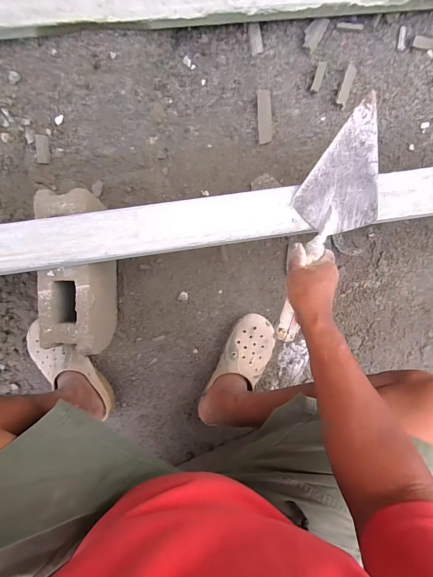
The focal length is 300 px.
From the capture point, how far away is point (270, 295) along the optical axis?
746mm

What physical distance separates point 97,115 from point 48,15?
7.13 inches

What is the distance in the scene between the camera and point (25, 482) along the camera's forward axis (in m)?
0.320

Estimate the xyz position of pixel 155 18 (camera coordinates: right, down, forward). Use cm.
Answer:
(-12.6, -54.1, 63.5)

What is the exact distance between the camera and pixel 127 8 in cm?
62.3

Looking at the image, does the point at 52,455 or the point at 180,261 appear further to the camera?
the point at 180,261

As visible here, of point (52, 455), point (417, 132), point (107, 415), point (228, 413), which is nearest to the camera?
point (52, 455)

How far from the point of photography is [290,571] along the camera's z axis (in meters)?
0.200

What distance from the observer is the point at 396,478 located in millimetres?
289

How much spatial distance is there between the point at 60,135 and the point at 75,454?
0.672 m

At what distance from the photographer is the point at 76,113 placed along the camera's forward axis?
2.237 feet

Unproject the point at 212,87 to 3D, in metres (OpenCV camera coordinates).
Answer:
(-0.012, -0.459, 0.717)

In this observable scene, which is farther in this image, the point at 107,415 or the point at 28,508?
the point at 107,415

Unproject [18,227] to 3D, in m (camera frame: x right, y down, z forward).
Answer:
(-0.328, -0.099, 0.484)

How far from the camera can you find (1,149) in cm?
68.9

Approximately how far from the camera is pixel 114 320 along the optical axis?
2.245 feet

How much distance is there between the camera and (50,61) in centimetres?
66.1

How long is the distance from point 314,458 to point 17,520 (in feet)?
1.259

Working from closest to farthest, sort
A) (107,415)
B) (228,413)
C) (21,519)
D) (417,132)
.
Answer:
(21,519)
(228,413)
(107,415)
(417,132)

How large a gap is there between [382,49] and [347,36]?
0.294 feet

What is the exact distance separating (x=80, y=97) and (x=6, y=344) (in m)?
0.605

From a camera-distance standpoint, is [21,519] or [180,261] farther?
[180,261]

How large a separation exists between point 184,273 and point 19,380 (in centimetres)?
50.2
